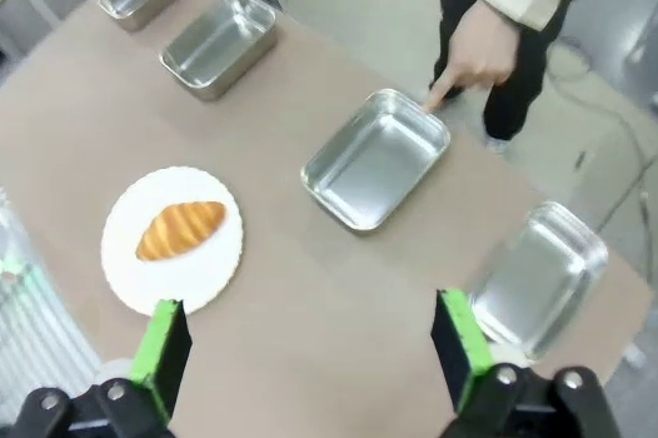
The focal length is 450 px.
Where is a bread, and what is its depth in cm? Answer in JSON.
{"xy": [182, 227], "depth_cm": 59.0}
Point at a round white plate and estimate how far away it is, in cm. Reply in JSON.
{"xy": [193, 277], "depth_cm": 60.3}
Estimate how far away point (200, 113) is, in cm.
70.8
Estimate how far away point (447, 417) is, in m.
0.480
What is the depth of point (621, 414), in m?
1.023
